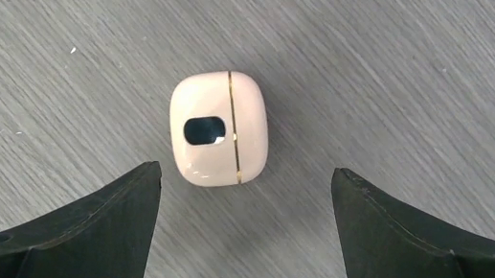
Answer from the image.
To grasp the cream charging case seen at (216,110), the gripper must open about 43 mm.
